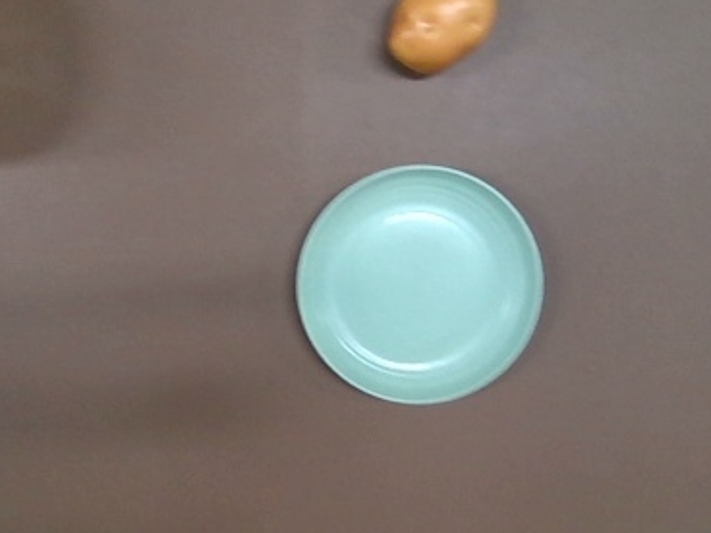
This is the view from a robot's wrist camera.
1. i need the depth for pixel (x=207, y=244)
about 64.1cm
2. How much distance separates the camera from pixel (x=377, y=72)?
about 62.6cm
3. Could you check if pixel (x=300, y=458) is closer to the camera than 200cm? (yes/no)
yes
